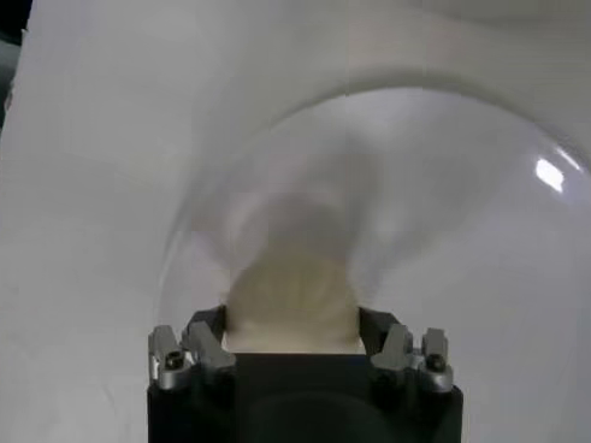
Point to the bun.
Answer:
(293, 295)

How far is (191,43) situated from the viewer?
26.5 centimetres

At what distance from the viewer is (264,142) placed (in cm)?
24.9

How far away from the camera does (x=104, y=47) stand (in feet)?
0.862

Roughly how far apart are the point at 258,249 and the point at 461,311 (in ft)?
0.474

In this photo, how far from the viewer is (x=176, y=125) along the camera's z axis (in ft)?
0.872

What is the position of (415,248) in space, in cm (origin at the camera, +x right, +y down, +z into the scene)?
(8.0, 1.8, 27.0)

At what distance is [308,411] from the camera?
0.132m

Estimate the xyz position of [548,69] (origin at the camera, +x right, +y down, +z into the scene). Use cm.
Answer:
(17.1, -10.3, 27.5)

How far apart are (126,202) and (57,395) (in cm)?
14.4

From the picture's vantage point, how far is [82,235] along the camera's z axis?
26.4 centimetres

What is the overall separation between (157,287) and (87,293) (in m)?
0.049

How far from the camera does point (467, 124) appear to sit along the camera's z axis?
0.254 m

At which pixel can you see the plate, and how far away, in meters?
(510, 265), 0.273 meters

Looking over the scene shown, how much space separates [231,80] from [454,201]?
0.170 m

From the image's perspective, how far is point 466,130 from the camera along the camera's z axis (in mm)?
255
